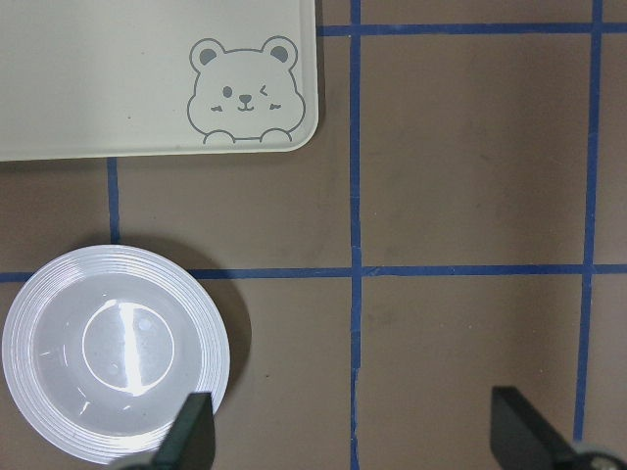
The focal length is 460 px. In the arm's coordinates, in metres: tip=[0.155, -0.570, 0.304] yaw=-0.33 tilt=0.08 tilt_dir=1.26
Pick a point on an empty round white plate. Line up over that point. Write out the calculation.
Empty round white plate: pixel (116, 352)
Where the gripper would land: (329, 281)
Error right in the image ≈ -0.222 m
Error up in the image ≈ -0.070 m
Image right, in the arm's axes = (cos(yaw), sin(yaw)) = (cos(-0.33), sin(-0.33)) = (0.946, -0.324)
Image up, in the arm's axes = (-sin(yaw), cos(yaw)) = (0.324, 0.946)
Move = error right * image right + error up * image up = -0.222 * (0.946, -0.324) + (-0.070) * (0.324, 0.946) = (-0.233, 0.006) m
Target = tip + move = (0.155, -0.570) + (-0.233, 0.006) = (-0.078, -0.564) m
Distance to move = sqrt((-0.233)^2 + 0.006^2) = 0.233 m
Lined up already (within 0.02 m)? 0.233 >= 0.02, so no
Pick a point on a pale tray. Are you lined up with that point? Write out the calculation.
Pale tray: pixel (148, 79)
Where the gripper would land: (329, 281)
Error right in the image ≈ -0.173 m
Error up in the image ≈ 0.204 m
Image right, in the arm's axes = (cos(yaw), sin(yaw)) = (cos(-0.33), sin(-0.33)) = (0.946, -0.324)
Image up, in the arm's axes = (-sin(yaw), cos(yaw)) = (0.324, 0.946)
Move = error right * image right + error up * image up = -0.173 * (0.946, -0.324) + 0.204 * (0.324, 0.946) = (-0.098, 0.249) m
Target = tip + move = (0.155, -0.570) + (-0.098, 0.249) = (0.057, -0.321) m
Distance to move = sqrt((-0.098)^2 + 0.249^2) = 0.268 m
Lined up (within 0.02 m)? 0.268 >= 0.02, so no
